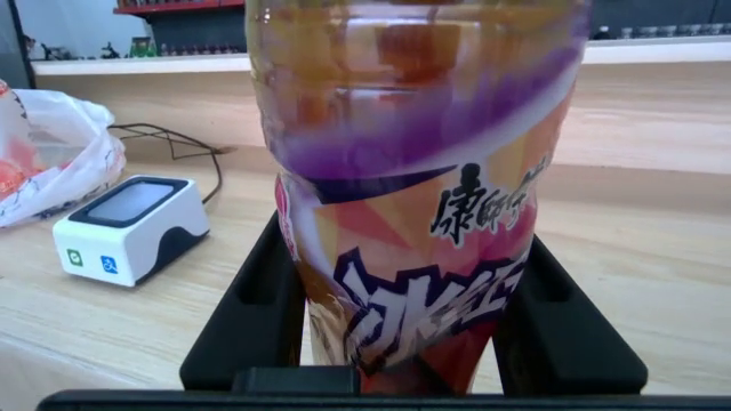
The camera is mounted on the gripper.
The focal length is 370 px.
Query: Depth of the bottle at (412, 195) from the viewer?
A) 3 cm B) 7 cm
Result: B) 7 cm
Query: depth of the point at (595, 363)
A) 4 cm B) 2 cm C) 7 cm
Result: C) 7 cm
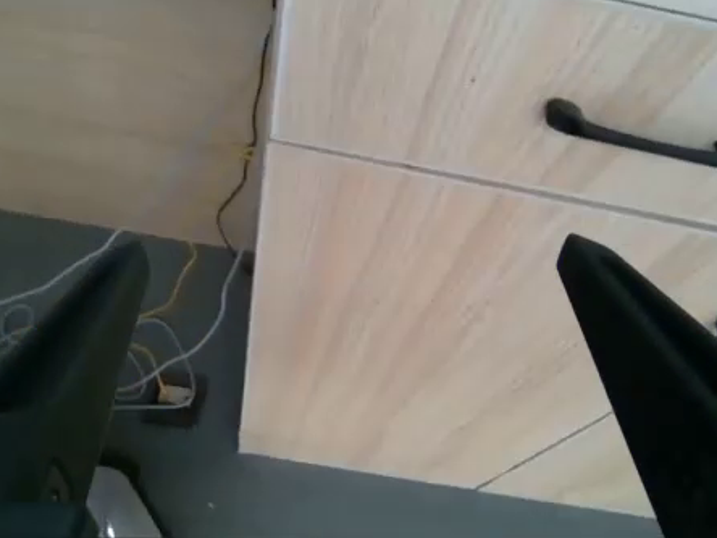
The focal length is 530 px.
Query: Depth of the drawer at (419, 83) from the viewer?
A) 58 cm B) 30 cm
Result: B) 30 cm
Query: depth of the point at (283, 503)
A) 351 cm B) 57 cm C) 105 cm D) 192 cm
Result: C) 105 cm
